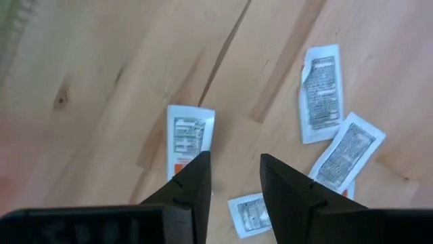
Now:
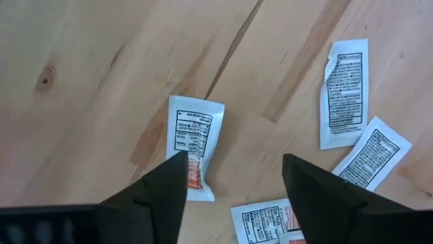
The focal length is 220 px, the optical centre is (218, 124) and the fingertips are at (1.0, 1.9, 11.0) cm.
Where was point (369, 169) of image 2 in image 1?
[348, 159]
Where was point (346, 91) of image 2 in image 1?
[322, 91]
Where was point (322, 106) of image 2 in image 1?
[301, 105]
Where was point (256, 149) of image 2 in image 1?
[247, 147]
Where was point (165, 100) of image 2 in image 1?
[164, 108]
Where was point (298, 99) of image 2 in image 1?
[281, 100]
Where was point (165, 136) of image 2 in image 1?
[165, 141]
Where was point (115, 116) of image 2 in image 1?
[121, 126]
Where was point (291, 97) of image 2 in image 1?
[274, 100]
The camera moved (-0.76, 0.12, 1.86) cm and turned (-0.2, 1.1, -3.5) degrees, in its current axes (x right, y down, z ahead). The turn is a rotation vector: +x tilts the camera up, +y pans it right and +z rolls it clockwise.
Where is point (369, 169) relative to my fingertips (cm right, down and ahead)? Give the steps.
Match in image 1: (348, 159)
Lens distortion: small
Corrected for the turn = (348, 159) rotated by (0.2, -1.1, 3.5) degrees = (340, 165)
Disparity in x = 340 − 369 = -29 px
Pixels from centre = 340 − 218 = 122 px
Depth = (focal length × move right − pixels from centre × move ahead) ÷ disparity = (220 × (-0.76) − 122 × 1.86) ÷ (-29) = (-167.2 − 226.92) ÷ (-29) = -394.12 ÷ (-29) = 13.6 cm
Right of the camera = (x − centre x) × depth ÷ focal length = (369 − 218) × 13.6 ÷ 220 = 9.3 cm
Down from the camera = (y − centre y) × depth ÷ focal length = (169 − 124) × 13.6 ÷ 220 = 2.8 cm
From the fingertips = (right, down, depth) − fingertips = (9.3, 2.8, 13.6) − (1.0, 1.9, 11.0) = (8.3, 0.9, 2.6) cm
Would closing now pinch that exact spot? no
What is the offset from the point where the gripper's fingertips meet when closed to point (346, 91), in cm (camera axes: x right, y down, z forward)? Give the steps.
Match in image 1: (322, 91)
Lens distortion: small
Corrected for the turn = (322, 91) rotated by (0.2, -1.1, 3.5) degrees = (319, 97)
Disparity in x = 319 − 346 = -27 px
Pixels from centre = 319 − 218 = 101 px
Depth = (focal length × move right − pixels from centre × move ahead) ÷ disparity = (220 × (-0.76) − 101 × 1.86) ÷ (-27) = (-167.2 − 187.86) ÷ (-27) = -355.06 ÷ (-27) = 13.2 cm
Right of the camera = (x − centre x) × depth ÷ focal length = (346 − 218) × 13.2 ÷ 220 = 7.7 cm
Down from the camera = (y − centre y) × depth ÷ focal length = (91 − 124) × 13.2 ÷ 220 = -2.0 cm
From the fingertips = (right, down, depth) − fingertips = (7.7, -2.0, 13.2) − (1.0, 1.9, 11.0) = (6.7, -3.9, 2.2) cm
Would closing now pinch that exact spot? no
